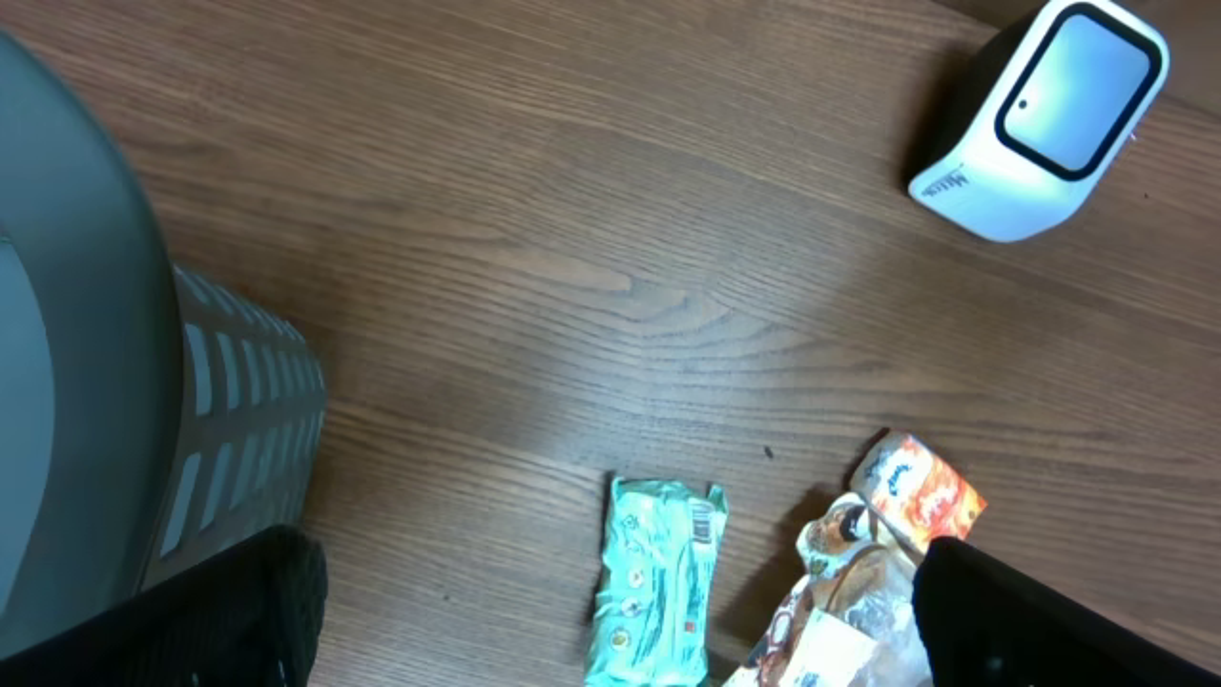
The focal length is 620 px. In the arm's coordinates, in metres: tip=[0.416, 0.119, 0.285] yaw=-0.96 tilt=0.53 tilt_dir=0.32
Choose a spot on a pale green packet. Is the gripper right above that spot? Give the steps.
Pale green packet: at (662, 521)
Going straight down, the gripper lands at: (531, 424)
Error right in the picture: about 0.077 m
Error up in the picture: about -0.056 m
Picture right, in the arm's axes = (cos(yaw), sin(yaw)) = (cos(-0.96), sin(-0.96)) = (0.574, -0.819)
Picture up, in the arm's axes = (-sin(yaw), cos(yaw)) = (0.819, 0.574)
Move = error right * picture right + error up * picture up = 0.077 * (0.574, -0.819) + (-0.056) * (0.819, 0.574) = (-0.002, -0.095) m
Target = tip + move = (0.416, 0.119) + (-0.002, -0.095) = (0.414, 0.024) m
Distance to move = sqrt((-0.002)^2 + (-0.095)^2) = 0.095 m
Lined up (within 0.02 m)? 0.095 >= 0.02, so no
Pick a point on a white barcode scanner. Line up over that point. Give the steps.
White barcode scanner: at (1065, 77)
Going straight down, the gripper lands at: (531, 424)
Error right in the picture: about 0.302 m
Error up in the picture: about 0.207 m
Picture right, in the arm's axes = (cos(yaw), sin(yaw)) = (cos(-0.96), sin(-0.96)) = (0.574, -0.819)
Picture up, in the arm's axes = (-sin(yaw), cos(yaw)) = (0.819, 0.574)
Move = error right * picture right + error up * picture up = 0.302 * (0.574, -0.819) + 0.207 * (0.819, 0.574) = (0.343, -0.129) m
Target = tip + move = (0.416, 0.119) + (0.343, -0.129) = (0.759, -0.010) m
Distance to move = sqrt(0.343^2 + (-0.129)^2) = 0.366 m
Already lined up (within 0.02 m)? 0.366 >= 0.02, so no
